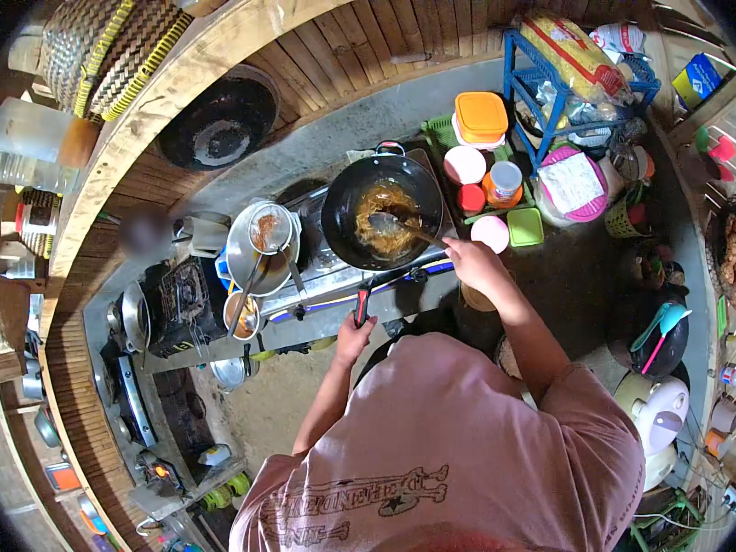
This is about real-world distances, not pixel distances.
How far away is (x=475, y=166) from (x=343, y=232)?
44.1 centimetres

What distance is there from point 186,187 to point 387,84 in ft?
2.427

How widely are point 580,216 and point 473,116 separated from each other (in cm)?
41.9

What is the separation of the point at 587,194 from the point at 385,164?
573 mm

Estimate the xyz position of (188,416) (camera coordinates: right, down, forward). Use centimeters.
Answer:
(-175.4, 134.1, 208.3)

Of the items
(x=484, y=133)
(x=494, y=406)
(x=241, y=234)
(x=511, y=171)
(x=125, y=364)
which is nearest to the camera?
(x=494, y=406)

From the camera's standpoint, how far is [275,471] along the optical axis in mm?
358

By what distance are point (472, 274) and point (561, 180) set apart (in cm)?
41.2

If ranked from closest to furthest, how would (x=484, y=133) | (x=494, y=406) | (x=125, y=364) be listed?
(x=494, y=406), (x=484, y=133), (x=125, y=364)

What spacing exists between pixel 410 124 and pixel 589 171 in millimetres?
596

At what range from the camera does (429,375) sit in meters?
0.404

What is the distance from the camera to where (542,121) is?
55.4cm

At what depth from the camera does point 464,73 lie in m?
0.620

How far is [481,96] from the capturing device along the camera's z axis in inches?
26.75

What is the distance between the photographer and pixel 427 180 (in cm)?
73.2

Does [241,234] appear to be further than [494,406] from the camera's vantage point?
Yes

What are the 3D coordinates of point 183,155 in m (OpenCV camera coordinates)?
(-0.438, -0.290, 0.519)

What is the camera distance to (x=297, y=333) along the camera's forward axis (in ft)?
3.311

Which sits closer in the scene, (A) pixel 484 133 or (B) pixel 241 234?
(A) pixel 484 133

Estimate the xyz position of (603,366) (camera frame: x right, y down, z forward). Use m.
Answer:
(0.824, 0.308, 0.691)

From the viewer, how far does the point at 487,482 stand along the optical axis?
0.185 metres

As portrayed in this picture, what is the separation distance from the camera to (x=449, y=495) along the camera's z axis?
0.184 m

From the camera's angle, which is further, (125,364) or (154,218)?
(125,364)
